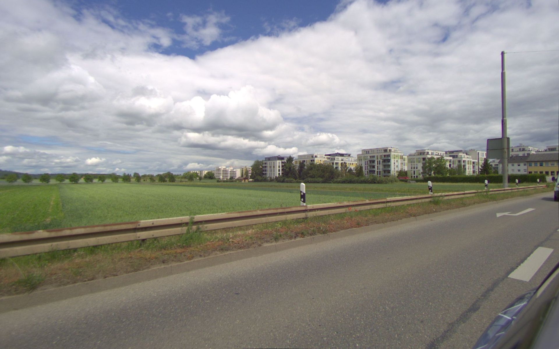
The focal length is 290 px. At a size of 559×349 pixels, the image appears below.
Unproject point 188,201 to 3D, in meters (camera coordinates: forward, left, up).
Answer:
(25.00, 7.52, -2.55)

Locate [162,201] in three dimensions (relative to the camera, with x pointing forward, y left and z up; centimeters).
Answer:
(2549, 997, -258)

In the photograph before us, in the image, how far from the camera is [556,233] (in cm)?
749

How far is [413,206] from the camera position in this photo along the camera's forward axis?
10.2 metres

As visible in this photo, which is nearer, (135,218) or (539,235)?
(539,235)

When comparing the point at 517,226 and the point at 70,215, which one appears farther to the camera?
the point at 70,215

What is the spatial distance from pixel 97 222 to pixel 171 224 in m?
3.20

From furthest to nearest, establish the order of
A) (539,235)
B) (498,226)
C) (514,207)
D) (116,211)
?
(116,211)
(514,207)
(498,226)
(539,235)

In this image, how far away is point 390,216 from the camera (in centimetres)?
850

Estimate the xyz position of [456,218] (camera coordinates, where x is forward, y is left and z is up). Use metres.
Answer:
(9.82, -6.15, -1.55)

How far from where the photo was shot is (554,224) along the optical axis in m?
8.79

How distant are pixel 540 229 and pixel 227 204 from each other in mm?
18249

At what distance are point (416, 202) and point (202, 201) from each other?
17834 mm

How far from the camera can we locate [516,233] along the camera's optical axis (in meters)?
7.47

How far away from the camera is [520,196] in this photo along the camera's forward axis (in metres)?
18.5

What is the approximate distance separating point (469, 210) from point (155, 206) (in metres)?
18.5

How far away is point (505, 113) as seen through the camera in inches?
831

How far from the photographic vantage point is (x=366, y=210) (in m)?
8.85

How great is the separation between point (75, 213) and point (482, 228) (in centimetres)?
2009

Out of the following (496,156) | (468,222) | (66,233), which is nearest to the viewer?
(468,222)

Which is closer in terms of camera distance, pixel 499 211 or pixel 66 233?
pixel 66 233

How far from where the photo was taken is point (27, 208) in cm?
2479

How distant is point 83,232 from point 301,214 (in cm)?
860
